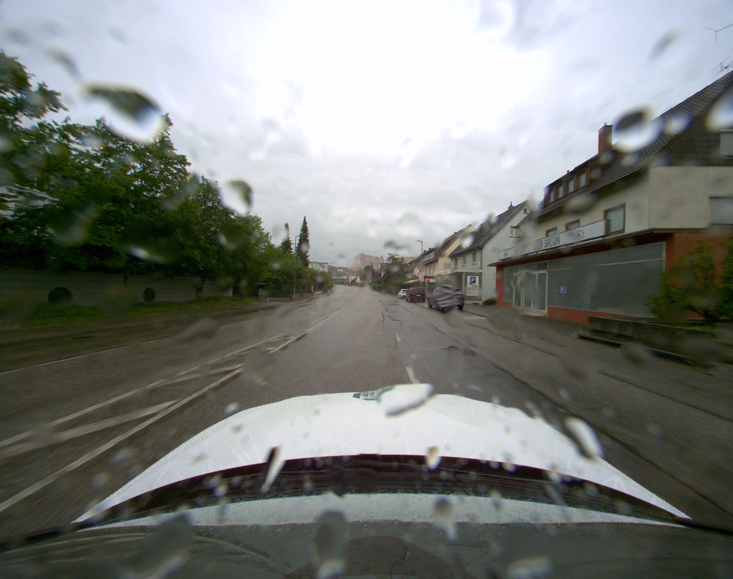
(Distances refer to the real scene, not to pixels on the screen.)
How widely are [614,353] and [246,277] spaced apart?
92.5 feet

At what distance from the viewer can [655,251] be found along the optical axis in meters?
8.78

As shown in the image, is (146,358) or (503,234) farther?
(503,234)

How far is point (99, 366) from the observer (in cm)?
553

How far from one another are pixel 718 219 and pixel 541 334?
31.4 feet

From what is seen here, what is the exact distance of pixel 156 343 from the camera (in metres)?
7.79

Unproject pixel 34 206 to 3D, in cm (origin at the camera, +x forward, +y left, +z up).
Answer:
(1032, 1267, 301)

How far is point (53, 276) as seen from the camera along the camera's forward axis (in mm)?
12985

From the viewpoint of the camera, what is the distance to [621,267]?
10.0 m

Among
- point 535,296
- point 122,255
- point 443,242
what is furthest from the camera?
point 443,242

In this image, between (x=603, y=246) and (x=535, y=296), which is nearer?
(x=603, y=246)

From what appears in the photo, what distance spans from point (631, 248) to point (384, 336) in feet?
30.2

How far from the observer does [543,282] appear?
585 inches

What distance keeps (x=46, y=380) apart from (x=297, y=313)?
1246 centimetres

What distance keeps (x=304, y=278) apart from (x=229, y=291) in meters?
16.4

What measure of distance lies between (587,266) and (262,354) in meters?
13.1

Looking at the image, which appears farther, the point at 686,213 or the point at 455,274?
the point at 455,274

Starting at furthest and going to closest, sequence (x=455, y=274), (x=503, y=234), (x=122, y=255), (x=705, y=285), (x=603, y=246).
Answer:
(x=455, y=274) → (x=503, y=234) → (x=122, y=255) → (x=603, y=246) → (x=705, y=285)

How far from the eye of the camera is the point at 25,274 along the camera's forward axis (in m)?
12.0

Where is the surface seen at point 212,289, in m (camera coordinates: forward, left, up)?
(25.22, 14.63, -0.16)

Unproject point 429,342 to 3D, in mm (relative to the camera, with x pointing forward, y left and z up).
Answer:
(7910, -1655, -1564)

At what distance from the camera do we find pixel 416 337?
346 inches

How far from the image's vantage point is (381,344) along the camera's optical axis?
763 cm
